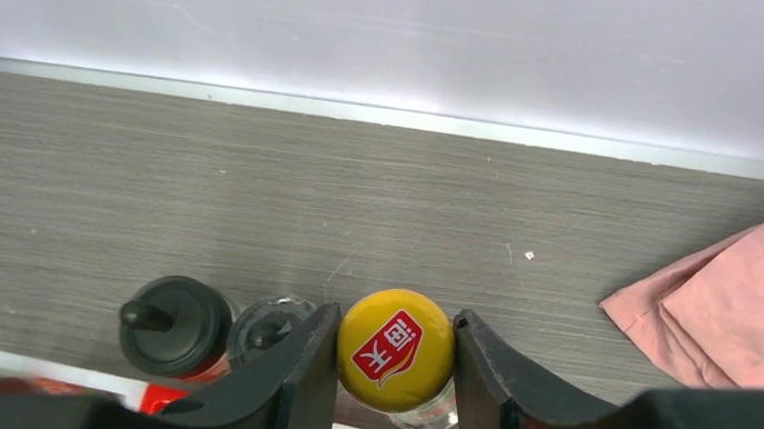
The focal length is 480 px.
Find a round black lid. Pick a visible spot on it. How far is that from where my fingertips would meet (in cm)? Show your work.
Where the fingertips would meet: pixel (393, 315), depth ≈ 14.9 cm
Round black lid: pixel (175, 317), depth ≈ 28.8 cm
Forward = object depth - fingertip depth = 28.8 - 14.9 = 13.9 cm
Right of the fingertips ≈ -13.4 cm
Down from the fingertips ≈ 1.8 cm
Distance = √(forward² + right² + down²) = √(13.9² + (-13.4)² + 1.8²) = 19.4 cm
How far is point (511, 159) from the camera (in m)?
0.440
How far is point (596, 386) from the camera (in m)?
0.381
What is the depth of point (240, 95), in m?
0.465
